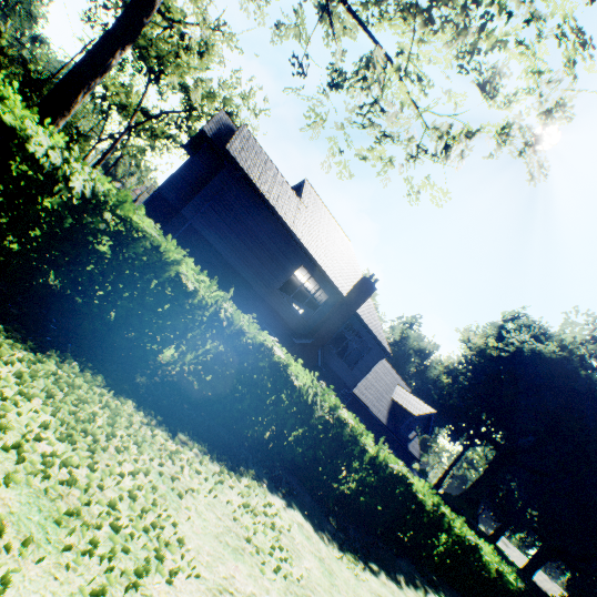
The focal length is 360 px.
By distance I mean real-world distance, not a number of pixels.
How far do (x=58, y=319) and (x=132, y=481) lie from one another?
11.6 ft

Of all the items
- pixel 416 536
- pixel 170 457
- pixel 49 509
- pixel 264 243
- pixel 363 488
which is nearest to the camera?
pixel 49 509

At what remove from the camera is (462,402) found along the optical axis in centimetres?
5378

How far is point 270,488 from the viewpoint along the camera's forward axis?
24.7 feet

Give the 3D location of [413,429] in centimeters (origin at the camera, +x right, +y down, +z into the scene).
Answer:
(882, 1023, 2751)

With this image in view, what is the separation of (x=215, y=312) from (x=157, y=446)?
10.7 ft

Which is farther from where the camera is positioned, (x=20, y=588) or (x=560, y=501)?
(x=560, y=501)

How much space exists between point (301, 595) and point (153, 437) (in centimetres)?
317

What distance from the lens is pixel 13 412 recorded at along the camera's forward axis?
352 cm

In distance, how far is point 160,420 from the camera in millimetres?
5993

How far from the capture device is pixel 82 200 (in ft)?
22.7

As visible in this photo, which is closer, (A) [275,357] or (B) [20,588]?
(B) [20,588]

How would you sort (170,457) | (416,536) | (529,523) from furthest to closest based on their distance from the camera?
(529,523) > (416,536) > (170,457)

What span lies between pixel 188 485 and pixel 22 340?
3109 mm

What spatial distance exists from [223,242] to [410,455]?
22125 millimetres

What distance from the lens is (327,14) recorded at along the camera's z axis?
8.10 meters

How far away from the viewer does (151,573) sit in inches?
126

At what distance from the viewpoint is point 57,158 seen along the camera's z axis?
576 centimetres

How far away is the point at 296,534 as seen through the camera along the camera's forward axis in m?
6.62

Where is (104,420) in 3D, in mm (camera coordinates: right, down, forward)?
(-2658, 1666, 4646)

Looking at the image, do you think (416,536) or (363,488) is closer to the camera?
(363,488)

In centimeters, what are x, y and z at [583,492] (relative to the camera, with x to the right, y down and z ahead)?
(3575, 2452, 4553)

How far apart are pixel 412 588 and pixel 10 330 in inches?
502
